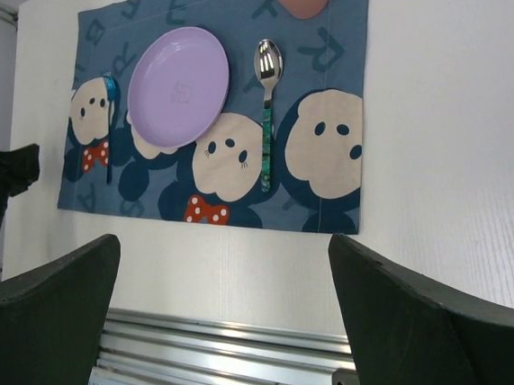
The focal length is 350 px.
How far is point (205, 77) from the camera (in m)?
0.557
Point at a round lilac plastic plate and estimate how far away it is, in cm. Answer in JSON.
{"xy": [179, 82], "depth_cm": 58.4}
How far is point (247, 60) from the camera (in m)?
0.526
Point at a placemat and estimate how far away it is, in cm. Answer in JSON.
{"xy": [205, 181], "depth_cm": 54.2}
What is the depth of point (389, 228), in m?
0.411
